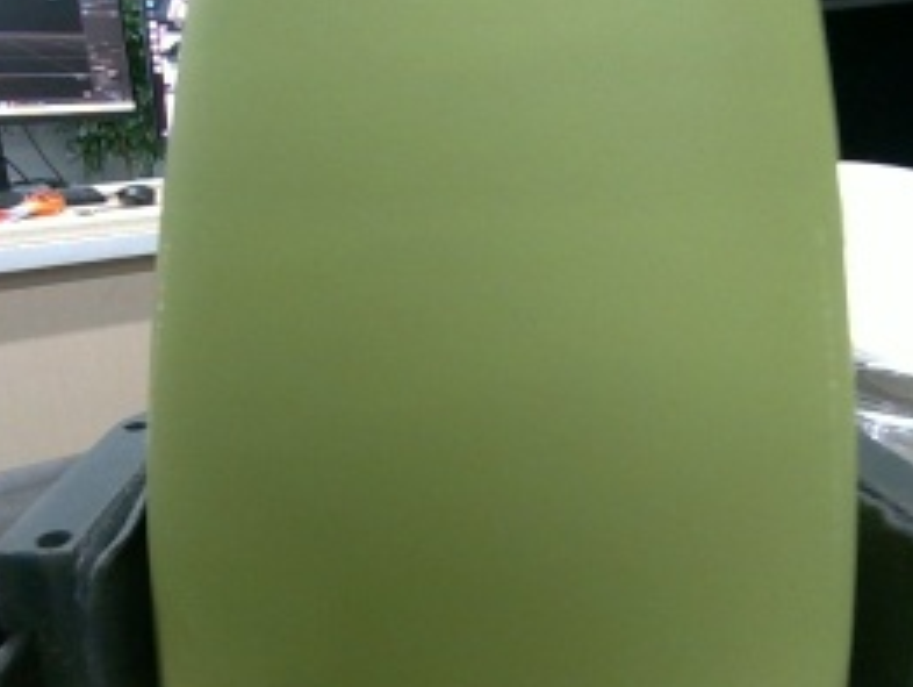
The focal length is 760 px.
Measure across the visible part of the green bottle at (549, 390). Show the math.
Real span ≈ 5.8 cm
Opposite edges: (151, 390), (852, 390)
Span in pixels = 852 − 151 = 701 px
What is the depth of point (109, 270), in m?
1.296
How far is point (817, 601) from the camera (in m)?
0.063
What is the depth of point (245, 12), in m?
0.057
